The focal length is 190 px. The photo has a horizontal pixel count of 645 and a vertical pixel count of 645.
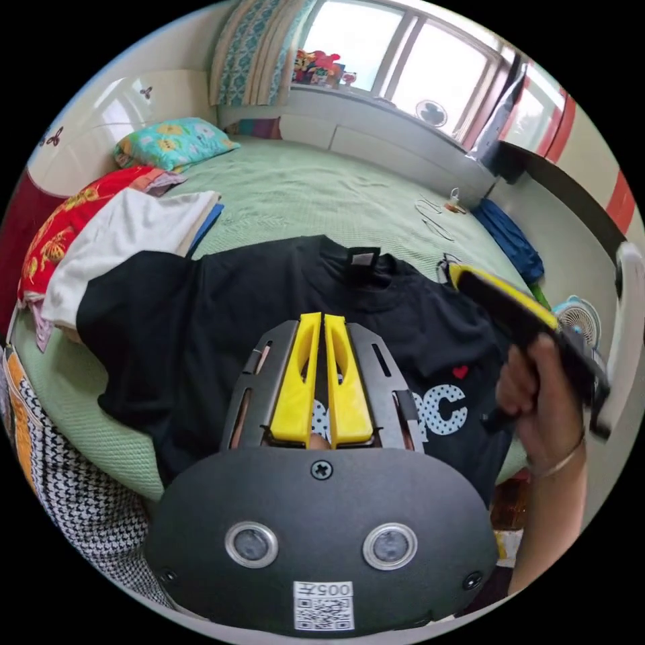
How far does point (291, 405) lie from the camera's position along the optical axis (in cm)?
7.1

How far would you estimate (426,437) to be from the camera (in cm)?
23.9

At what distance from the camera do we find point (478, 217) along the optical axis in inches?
46.64

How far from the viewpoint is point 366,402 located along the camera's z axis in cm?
7.4

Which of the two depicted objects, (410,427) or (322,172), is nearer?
(410,427)

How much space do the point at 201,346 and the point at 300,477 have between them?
23.9 cm

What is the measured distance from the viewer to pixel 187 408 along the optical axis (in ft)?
0.60

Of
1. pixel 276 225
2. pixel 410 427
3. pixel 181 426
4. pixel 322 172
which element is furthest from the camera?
pixel 322 172

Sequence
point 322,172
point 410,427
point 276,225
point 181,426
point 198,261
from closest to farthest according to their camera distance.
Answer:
point 410,427 < point 181,426 < point 198,261 < point 276,225 < point 322,172

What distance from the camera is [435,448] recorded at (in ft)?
0.76

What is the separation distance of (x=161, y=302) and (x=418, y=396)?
16.35 inches

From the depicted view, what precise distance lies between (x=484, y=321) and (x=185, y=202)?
0.68m

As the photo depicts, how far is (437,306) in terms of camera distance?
37.4 centimetres

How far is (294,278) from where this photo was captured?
31.1 centimetres

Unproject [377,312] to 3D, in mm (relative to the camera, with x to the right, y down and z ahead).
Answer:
(93, -25, 331)

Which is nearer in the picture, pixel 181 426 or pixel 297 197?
pixel 181 426

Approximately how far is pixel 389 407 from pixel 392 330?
270mm

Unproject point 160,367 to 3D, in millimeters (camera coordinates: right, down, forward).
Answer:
(-220, 54, 189)

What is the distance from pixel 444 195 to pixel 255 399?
1.92 m

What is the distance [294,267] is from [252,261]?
0.248ft

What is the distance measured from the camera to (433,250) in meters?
0.52

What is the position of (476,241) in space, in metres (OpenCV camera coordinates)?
(0.841, -0.476, 0.791)

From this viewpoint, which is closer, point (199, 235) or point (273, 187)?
point (199, 235)
